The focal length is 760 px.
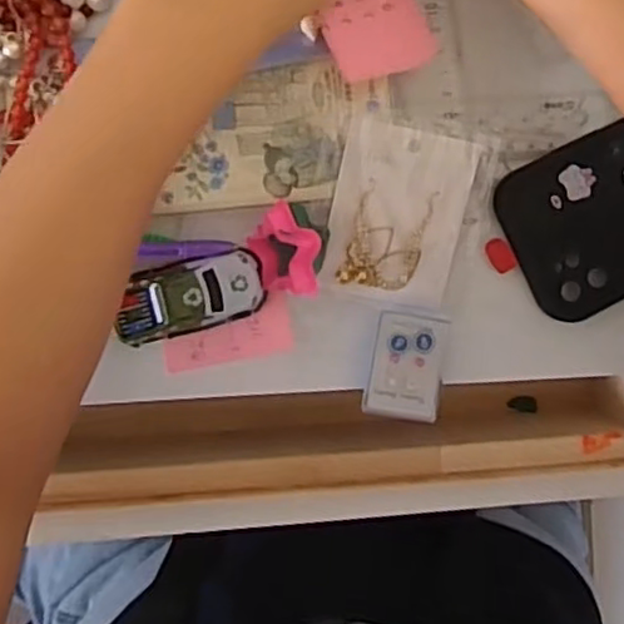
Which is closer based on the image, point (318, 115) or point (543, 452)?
point (318, 115)

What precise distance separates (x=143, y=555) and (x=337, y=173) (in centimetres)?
28.8

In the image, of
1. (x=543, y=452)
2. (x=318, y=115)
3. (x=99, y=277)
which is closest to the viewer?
(x=99, y=277)

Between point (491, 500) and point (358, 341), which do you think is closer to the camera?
point (358, 341)

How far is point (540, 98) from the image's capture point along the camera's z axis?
0.342 meters

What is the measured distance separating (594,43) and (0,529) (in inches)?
10.08

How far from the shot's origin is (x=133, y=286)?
334 mm

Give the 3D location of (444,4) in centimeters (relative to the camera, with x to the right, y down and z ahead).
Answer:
(6.1, -14.3, 32.9)

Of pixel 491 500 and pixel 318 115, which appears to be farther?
pixel 491 500

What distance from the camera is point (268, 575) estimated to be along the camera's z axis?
445mm

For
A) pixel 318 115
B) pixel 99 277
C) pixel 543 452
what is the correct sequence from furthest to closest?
pixel 543 452 → pixel 318 115 → pixel 99 277

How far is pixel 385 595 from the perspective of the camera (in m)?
0.448

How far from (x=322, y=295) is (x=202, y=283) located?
0.054m

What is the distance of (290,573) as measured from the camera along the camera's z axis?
0.449 m

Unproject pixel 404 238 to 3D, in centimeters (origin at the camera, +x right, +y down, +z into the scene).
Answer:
(4.2, -3.5, 33.7)

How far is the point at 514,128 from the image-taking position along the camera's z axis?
34.3 centimetres

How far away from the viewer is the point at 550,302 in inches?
13.56

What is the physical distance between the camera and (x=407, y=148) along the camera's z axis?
0.321 metres

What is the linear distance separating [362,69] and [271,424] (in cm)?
21.0

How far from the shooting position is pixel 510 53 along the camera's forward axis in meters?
0.340

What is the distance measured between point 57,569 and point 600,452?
346mm

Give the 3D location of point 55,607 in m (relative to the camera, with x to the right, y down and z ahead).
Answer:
(-0.150, 0.170, 0.518)

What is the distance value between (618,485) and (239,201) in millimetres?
236
